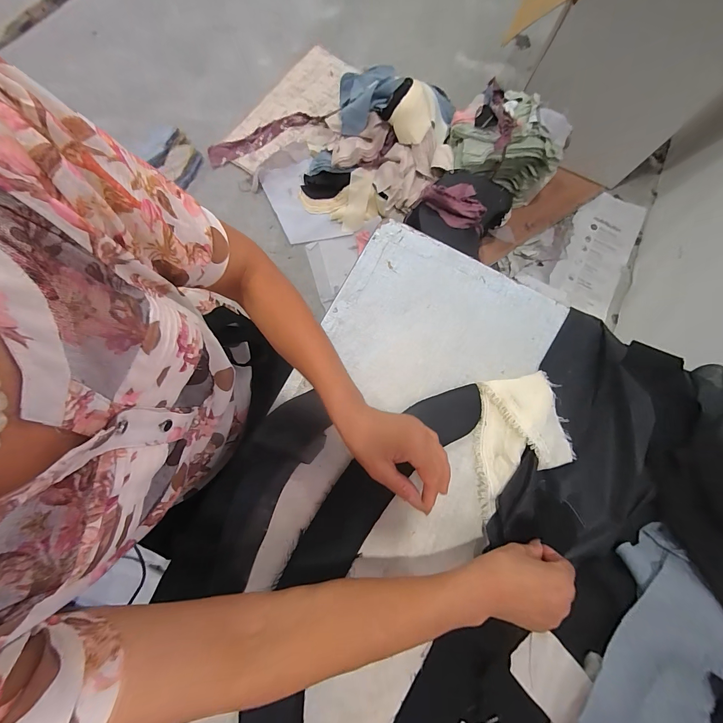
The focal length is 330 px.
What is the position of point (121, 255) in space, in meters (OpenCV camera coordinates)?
(-0.151, -0.067, 0.205)

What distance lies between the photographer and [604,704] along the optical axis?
0.977 feet

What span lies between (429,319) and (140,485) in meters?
0.358

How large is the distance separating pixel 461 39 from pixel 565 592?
1.460 m

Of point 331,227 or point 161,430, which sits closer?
point 161,430

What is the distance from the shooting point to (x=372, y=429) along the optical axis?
0.315m

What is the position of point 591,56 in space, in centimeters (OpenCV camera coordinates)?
(56.4, -74.7, 79.8)

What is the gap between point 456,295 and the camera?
0.450 metres

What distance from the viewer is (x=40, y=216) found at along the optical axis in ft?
0.535

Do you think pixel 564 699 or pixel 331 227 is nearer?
pixel 564 699

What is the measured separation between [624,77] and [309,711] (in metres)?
1.362

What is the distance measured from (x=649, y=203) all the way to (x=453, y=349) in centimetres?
111.4

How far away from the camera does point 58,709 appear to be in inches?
6.51

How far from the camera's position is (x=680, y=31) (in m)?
0.705

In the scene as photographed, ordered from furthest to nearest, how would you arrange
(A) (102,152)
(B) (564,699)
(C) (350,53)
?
(C) (350,53)
(B) (564,699)
(A) (102,152)

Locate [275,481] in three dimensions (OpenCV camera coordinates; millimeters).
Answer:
(-102, 143, 386)

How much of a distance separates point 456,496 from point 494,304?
0.856 ft

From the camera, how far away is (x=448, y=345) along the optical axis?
0.435m

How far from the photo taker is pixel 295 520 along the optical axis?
0.378m

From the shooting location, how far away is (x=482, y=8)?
1031 millimetres

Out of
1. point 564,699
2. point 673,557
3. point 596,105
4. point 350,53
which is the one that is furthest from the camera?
point 350,53

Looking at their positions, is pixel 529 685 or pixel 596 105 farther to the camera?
pixel 596 105

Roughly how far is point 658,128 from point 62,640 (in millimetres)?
1403
